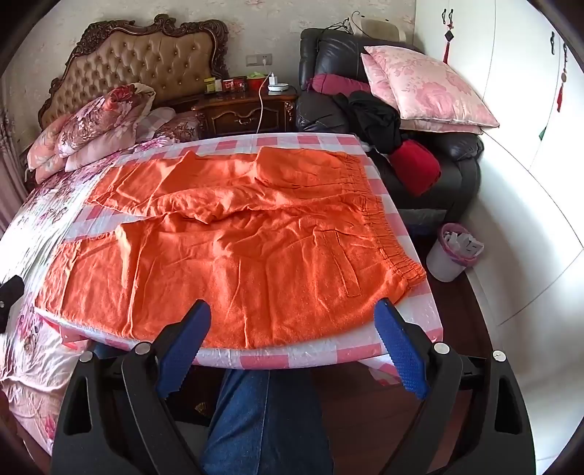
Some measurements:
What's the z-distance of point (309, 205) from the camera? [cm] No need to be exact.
35 cm
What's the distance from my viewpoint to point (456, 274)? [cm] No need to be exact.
84 cm
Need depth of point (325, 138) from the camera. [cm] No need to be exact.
56 cm
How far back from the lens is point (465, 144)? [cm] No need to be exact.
71 cm
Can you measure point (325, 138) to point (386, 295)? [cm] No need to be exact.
47 cm
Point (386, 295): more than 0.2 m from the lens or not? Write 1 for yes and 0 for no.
1
